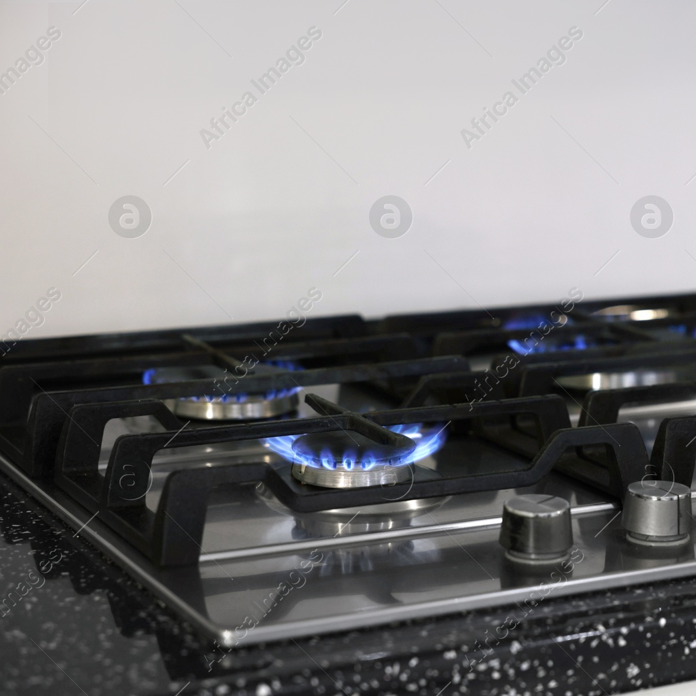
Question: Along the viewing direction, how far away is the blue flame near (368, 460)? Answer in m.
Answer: Roughly 0.98 meters.

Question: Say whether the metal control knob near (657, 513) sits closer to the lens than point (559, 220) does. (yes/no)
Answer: Yes.

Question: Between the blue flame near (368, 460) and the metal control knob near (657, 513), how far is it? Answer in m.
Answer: Roughly 0.19 meters.

